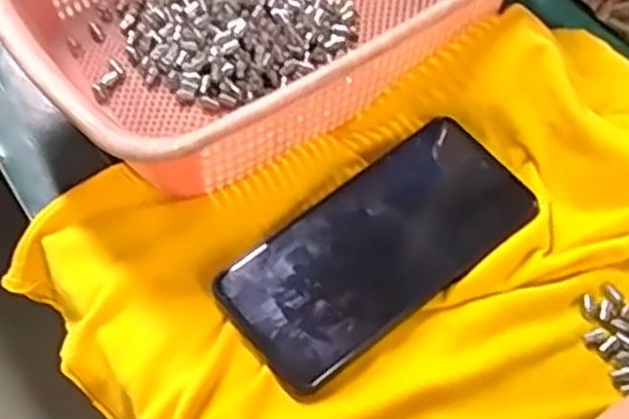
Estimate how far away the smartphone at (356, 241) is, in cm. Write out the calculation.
Edge pixels: (253, 348), (496, 158)
Real size across the view ≈ 15.7 cm
Apparent size = √((496 - 253)² + (348 - 158)²) = 308 px
Focal length ≈ 720 px
Depth = focal length · real size / apparent size = 720 · 15.7 / 308 = 36.7 cm
